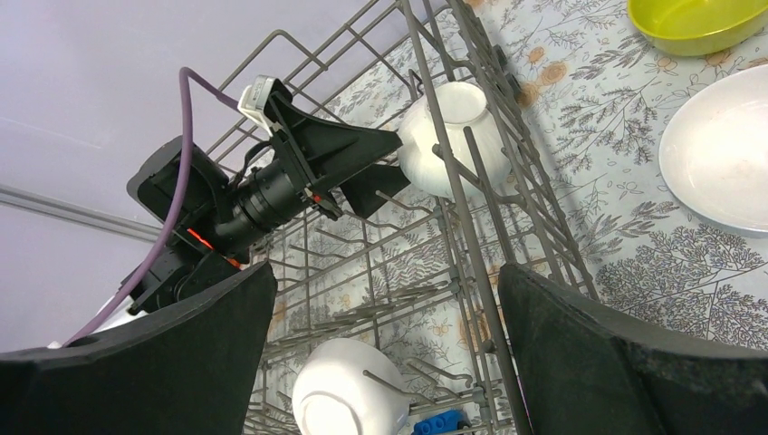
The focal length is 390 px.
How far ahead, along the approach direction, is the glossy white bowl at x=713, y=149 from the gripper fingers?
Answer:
Still 15.3 cm.
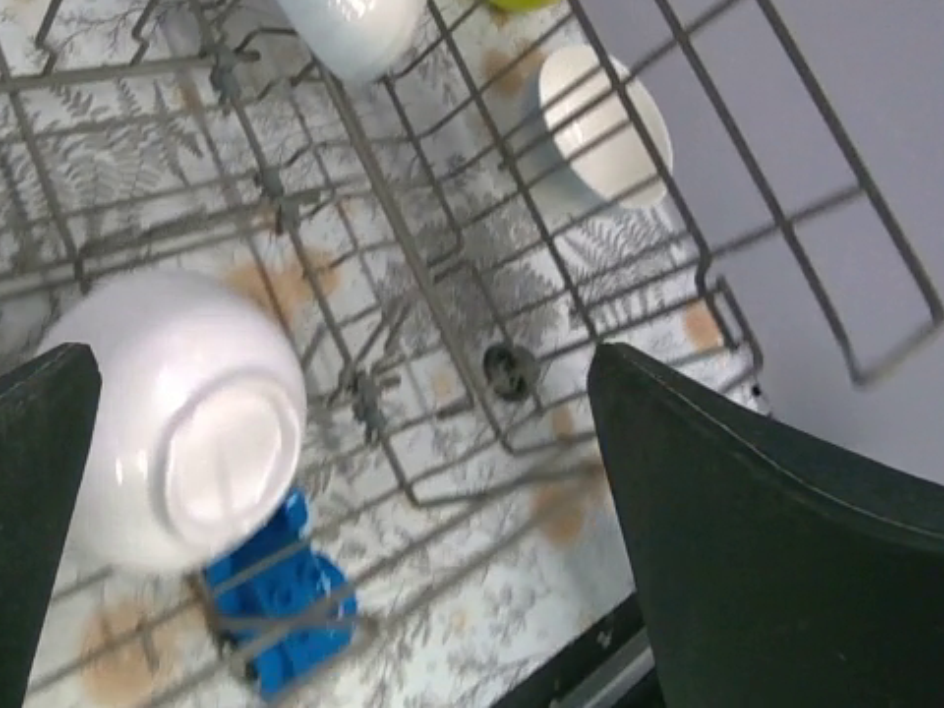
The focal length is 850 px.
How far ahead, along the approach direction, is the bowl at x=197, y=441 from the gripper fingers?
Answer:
Still 4.6 cm.
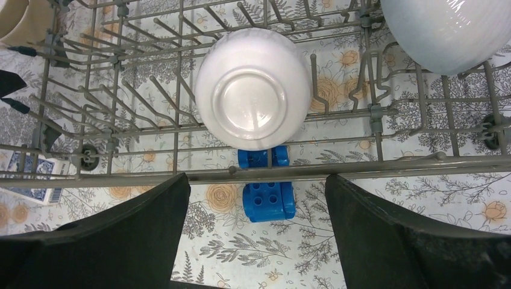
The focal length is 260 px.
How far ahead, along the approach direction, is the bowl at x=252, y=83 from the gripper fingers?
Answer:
Still 8.7 cm.
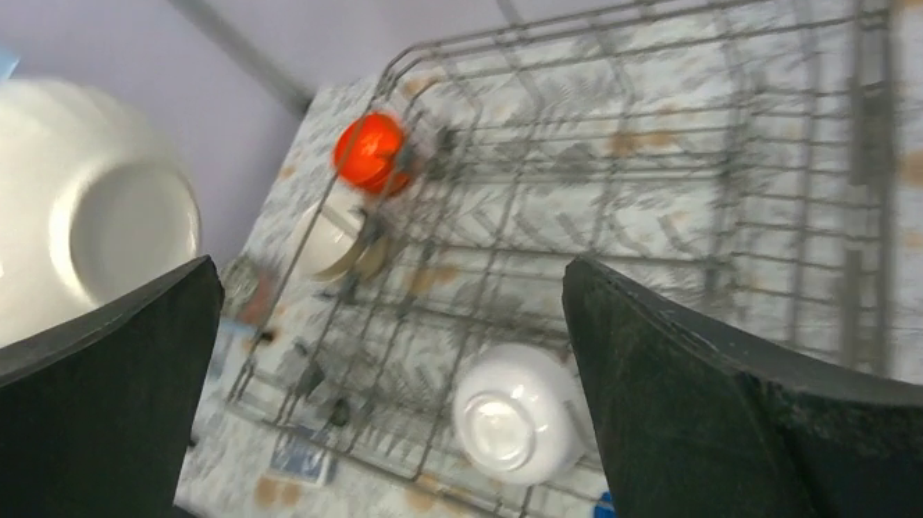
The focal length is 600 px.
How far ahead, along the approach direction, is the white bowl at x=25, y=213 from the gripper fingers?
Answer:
Still 3.1 cm.
